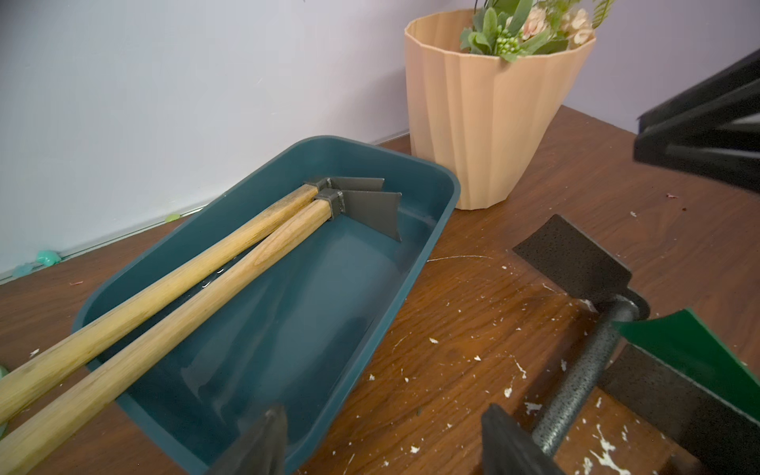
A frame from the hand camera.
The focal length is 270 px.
gripper to the blade @ (558, 249): go left or go right?
Right

What's the approach distance from the fingertips to the blade @ (558, 249)? A rough figure will do.
19 centimetres

